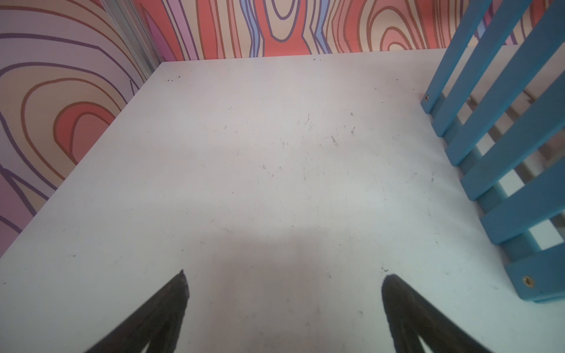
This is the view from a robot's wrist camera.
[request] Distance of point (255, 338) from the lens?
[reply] Approx. 13.2 cm
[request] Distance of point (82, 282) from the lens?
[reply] Approx. 16.0 cm
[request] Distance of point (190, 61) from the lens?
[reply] Approx. 37.5 cm
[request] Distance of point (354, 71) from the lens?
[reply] Approx. 31.6 cm
